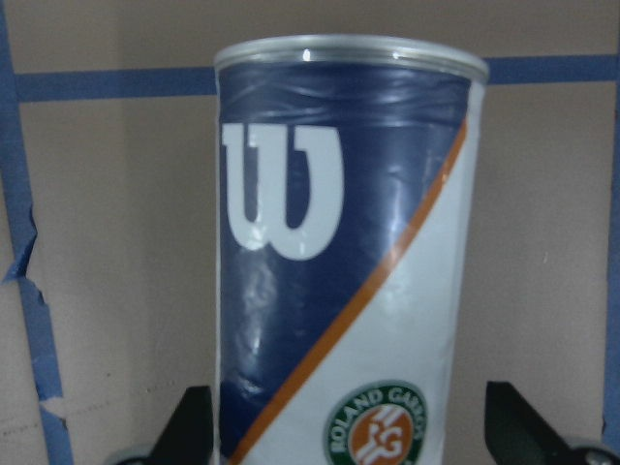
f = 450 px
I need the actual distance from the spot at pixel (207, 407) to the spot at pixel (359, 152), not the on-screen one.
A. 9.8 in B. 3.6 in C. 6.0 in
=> B
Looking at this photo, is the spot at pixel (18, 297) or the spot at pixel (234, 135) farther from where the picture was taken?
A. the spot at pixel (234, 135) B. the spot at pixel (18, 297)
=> B
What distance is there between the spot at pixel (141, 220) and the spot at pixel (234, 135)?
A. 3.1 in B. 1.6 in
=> A
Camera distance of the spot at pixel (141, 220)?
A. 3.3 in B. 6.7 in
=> B
